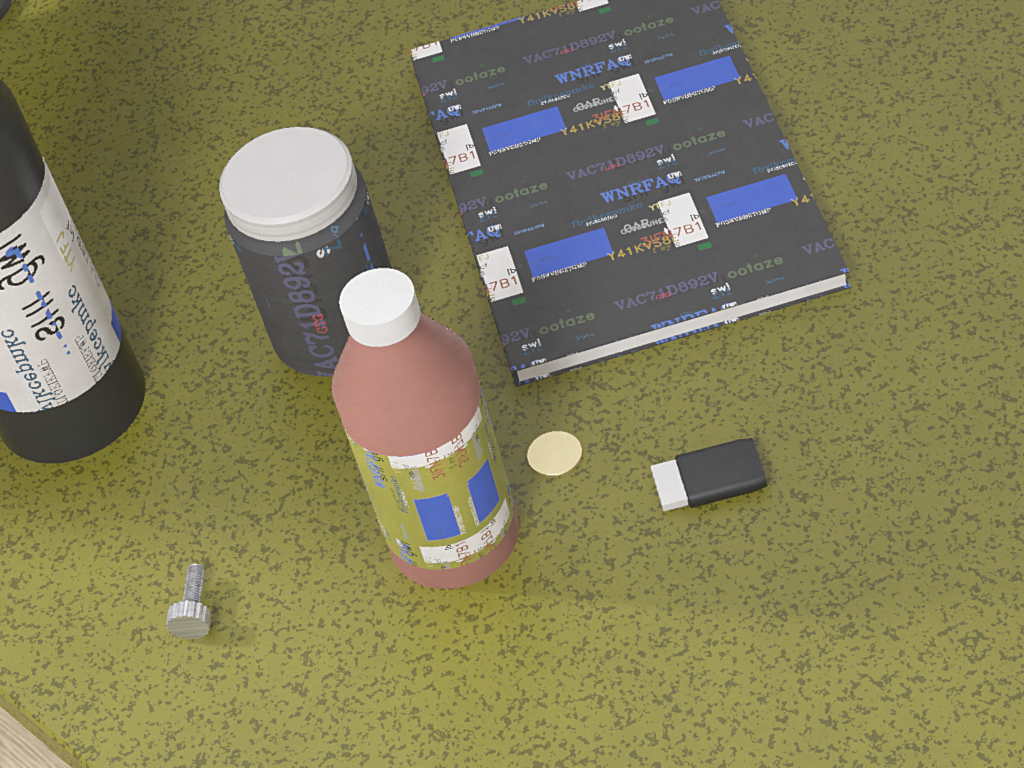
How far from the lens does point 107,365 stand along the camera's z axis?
1.031 m

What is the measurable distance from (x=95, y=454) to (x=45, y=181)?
0.154m

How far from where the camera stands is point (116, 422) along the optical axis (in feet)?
3.450

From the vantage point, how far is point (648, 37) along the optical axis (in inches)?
45.59

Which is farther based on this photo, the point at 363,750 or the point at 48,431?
the point at 48,431

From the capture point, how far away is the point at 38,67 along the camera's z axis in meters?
1.248

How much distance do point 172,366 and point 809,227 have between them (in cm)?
31.9

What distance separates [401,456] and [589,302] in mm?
185

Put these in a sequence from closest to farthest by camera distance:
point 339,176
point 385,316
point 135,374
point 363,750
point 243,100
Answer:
point 385,316
point 363,750
point 339,176
point 135,374
point 243,100

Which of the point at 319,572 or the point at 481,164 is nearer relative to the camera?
the point at 319,572

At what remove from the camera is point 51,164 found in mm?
1193

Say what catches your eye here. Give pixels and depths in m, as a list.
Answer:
- bottle [422,436]: 0.886 m
- bolt [190,610]: 0.961 m

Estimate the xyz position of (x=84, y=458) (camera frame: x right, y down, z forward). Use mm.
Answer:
(-206, 36, 1053)

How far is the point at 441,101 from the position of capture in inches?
45.42

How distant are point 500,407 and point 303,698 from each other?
0.568 ft

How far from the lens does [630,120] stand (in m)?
1.120

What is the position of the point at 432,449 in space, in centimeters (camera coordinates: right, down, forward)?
(-3.2, 2.7, 89.4)

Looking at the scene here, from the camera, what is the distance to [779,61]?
1147 millimetres
